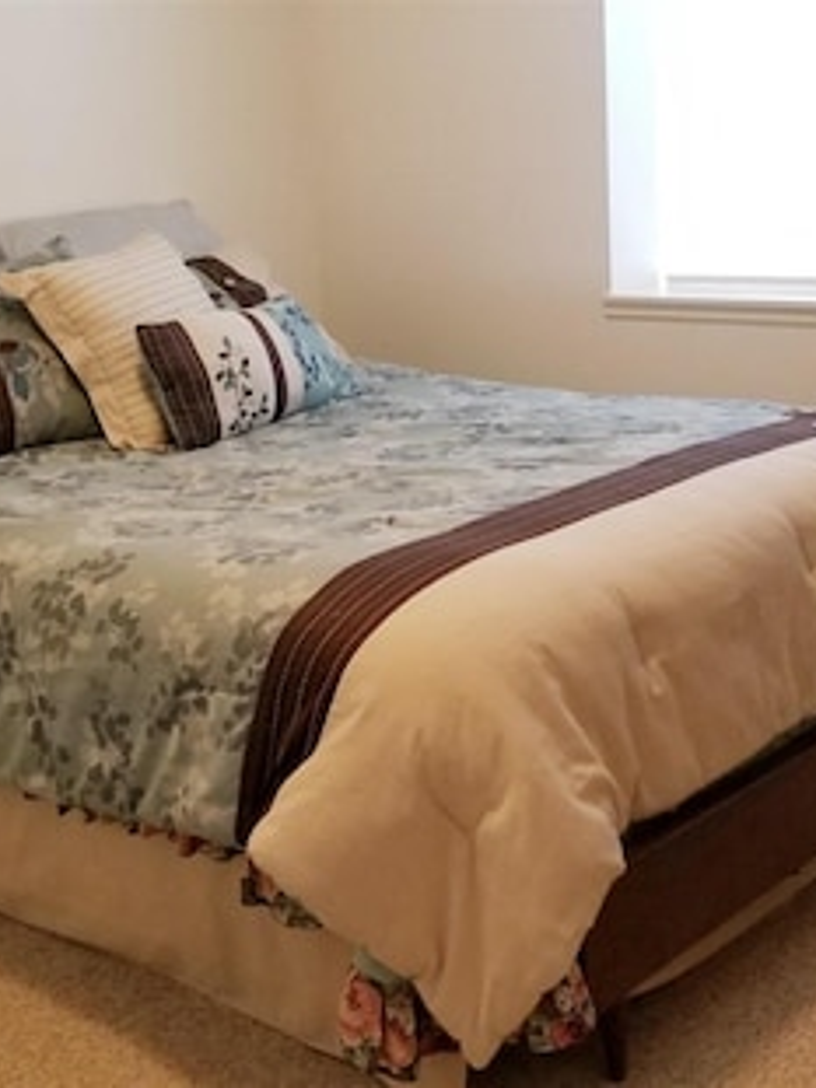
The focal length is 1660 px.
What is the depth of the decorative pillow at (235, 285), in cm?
334.8
